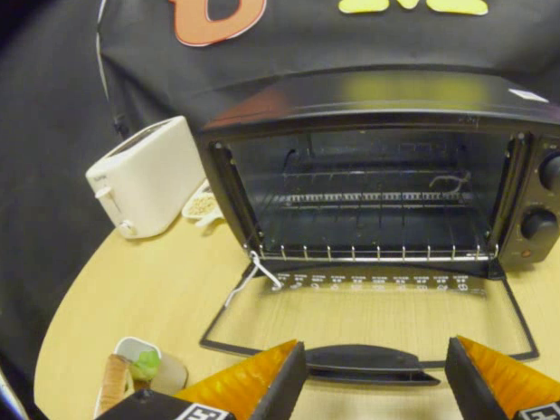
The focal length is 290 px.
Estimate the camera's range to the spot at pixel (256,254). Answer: Approx. 315 mm
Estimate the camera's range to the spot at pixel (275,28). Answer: Approx. 609 mm
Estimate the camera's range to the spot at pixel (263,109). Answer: Approx. 251 mm
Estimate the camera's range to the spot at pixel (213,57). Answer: Approx. 682 mm
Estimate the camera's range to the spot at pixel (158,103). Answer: Approx. 784 mm
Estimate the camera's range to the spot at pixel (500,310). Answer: Approx. 205 mm
